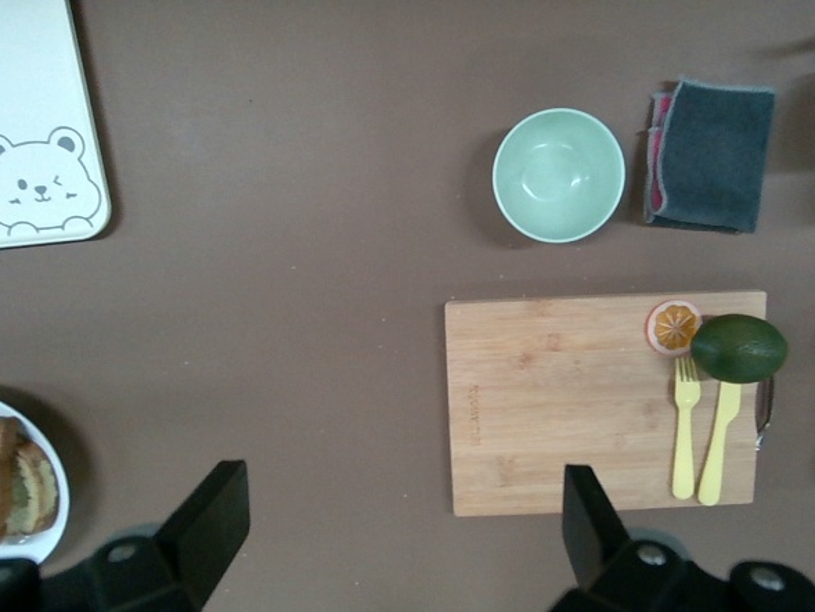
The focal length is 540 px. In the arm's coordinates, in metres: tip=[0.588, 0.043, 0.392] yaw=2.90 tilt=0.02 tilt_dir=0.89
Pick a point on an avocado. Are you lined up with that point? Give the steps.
Avocado: at (739, 348)
Where the gripper would land: (436, 286)
Gap right in the image: about 0.281 m
Gap up in the image: about -0.051 m
Image right, in the arm's axes = (cos(yaw), sin(yaw)) = (cos(2.90), sin(2.90)) = (-0.971, 0.239)
Image up, in the arm's axes = (-sin(yaw), cos(yaw)) = (-0.239, -0.971)
Move = gap right * image right + gap up * image up = 0.281 * (-0.971, 0.239) + (-0.051) * (-0.239, -0.971) = (-0.261, 0.117) m
New position = tip + move = (0.588, 0.043) + (-0.261, 0.117) = (0.327, 0.160) m
Length of the move = sqrt((-0.261)^2 + 0.117^2) = 0.286 m
Lined up (within 0.02 m)? 0.286 >= 0.02, so no
